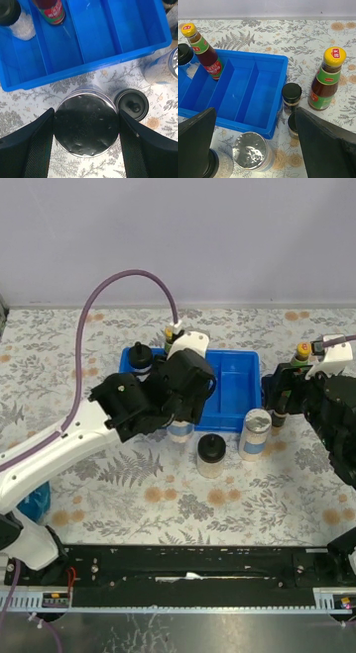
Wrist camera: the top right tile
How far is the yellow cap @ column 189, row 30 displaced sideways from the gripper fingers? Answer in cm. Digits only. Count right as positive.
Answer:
-14.4
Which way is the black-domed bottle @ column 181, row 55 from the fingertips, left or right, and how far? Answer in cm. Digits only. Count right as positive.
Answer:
-20.1
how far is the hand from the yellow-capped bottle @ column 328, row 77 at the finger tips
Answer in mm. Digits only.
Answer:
192
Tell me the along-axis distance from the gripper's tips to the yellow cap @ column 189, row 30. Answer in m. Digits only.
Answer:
0.239
